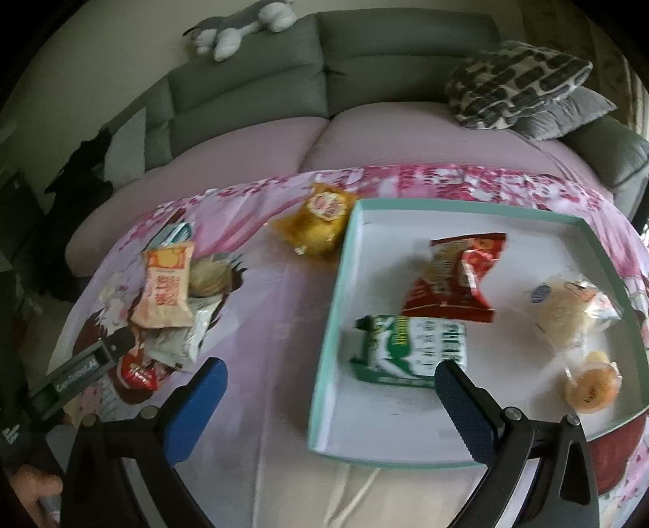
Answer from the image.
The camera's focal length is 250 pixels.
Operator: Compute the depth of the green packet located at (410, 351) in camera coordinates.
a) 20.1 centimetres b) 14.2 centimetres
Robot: b) 14.2 centimetres
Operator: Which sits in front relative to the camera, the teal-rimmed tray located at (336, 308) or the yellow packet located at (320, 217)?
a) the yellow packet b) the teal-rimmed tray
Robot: b) the teal-rimmed tray
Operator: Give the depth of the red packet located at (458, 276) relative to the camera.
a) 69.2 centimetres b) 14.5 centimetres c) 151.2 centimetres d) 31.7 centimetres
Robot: b) 14.5 centimetres
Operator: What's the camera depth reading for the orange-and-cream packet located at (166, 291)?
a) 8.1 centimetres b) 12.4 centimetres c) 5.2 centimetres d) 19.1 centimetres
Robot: d) 19.1 centimetres
